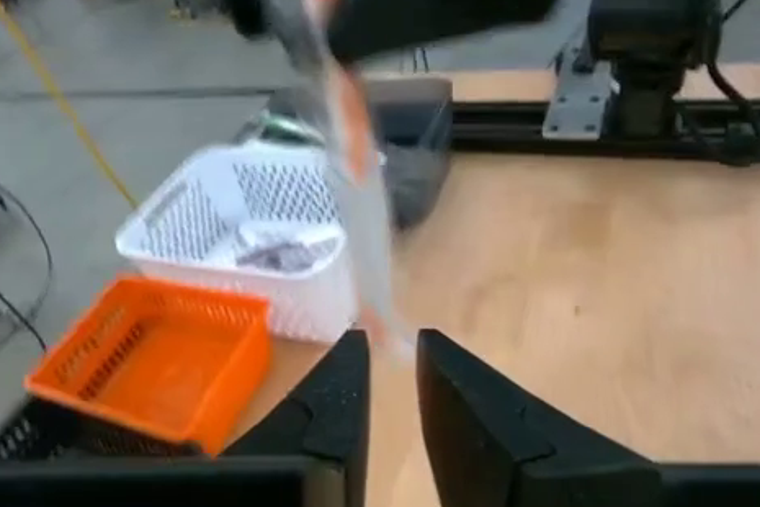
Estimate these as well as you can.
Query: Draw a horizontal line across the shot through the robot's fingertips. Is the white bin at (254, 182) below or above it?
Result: above
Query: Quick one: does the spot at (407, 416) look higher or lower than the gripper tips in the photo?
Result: lower
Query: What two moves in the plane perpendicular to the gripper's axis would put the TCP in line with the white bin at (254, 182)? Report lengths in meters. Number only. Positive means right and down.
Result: -0.093, 0.051
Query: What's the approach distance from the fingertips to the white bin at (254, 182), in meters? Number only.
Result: 0.402
